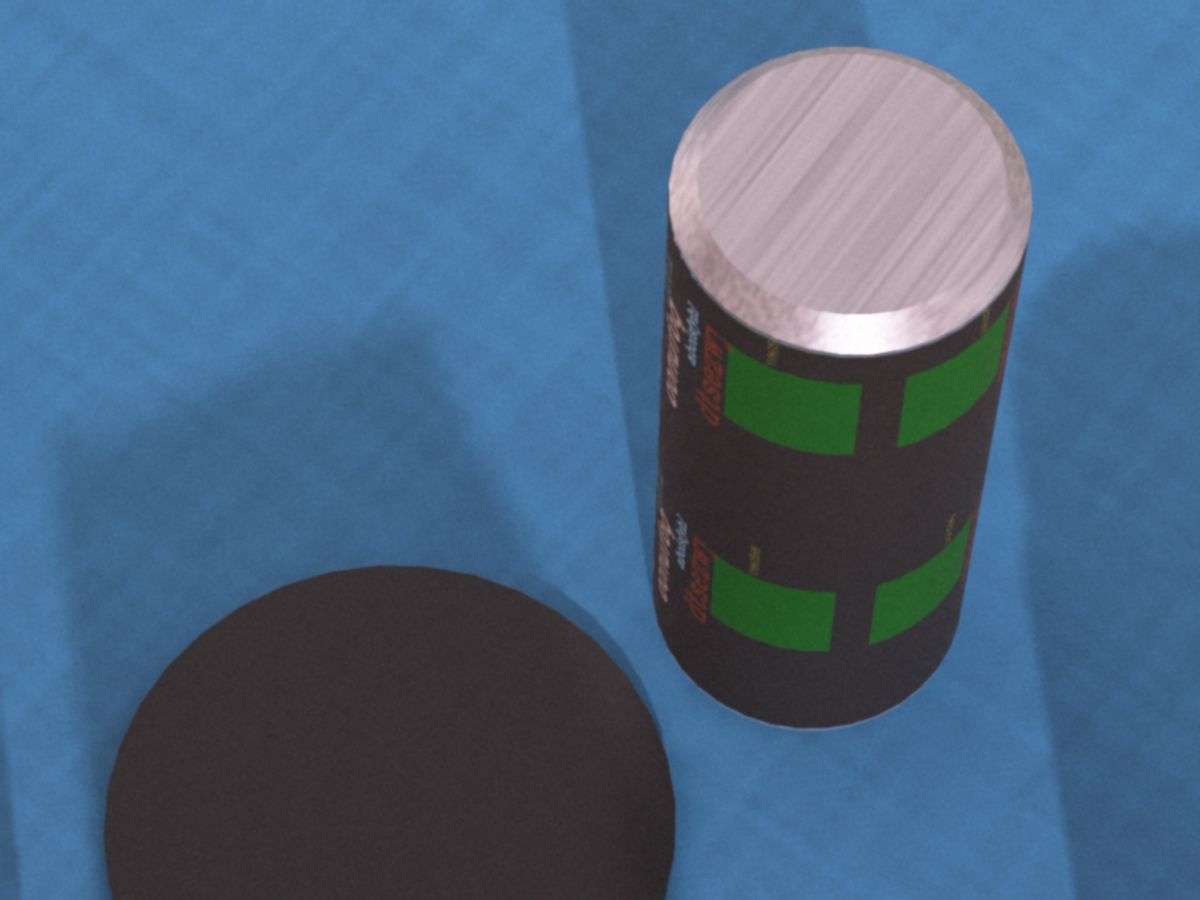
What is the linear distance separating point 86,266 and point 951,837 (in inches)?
7.41

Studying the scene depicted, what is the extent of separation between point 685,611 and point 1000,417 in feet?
0.269

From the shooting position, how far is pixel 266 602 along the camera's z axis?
722 mm

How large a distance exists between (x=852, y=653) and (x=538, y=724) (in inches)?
2.31

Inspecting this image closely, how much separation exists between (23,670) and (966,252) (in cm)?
20.1

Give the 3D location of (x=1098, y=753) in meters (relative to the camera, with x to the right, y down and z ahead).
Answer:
(0.084, 0.051, 0.714)

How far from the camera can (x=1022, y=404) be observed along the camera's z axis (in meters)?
0.747

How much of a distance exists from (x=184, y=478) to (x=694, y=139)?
15.8 cm

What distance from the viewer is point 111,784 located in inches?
27.77

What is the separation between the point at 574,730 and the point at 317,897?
52 mm

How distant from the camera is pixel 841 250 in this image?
1.983 feet

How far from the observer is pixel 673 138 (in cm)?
77.4

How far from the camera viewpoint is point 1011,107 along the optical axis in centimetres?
77.7

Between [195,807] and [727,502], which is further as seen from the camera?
[195,807]

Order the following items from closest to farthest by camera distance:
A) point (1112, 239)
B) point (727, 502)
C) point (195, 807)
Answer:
point (727, 502), point (195, 807), point (1112, 239)

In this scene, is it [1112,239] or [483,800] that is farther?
[1112,239]

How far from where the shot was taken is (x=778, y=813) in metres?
0.708

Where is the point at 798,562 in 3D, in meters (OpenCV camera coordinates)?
(0.031, 0.018, 0.658)

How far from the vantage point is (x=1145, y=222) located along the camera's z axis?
2.511ft

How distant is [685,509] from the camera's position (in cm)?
66.8

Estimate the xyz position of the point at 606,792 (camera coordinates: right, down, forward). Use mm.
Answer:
(1, 57, 705)

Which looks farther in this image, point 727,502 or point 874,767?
point 874,767

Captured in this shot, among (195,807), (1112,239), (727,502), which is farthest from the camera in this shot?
(1112,239)
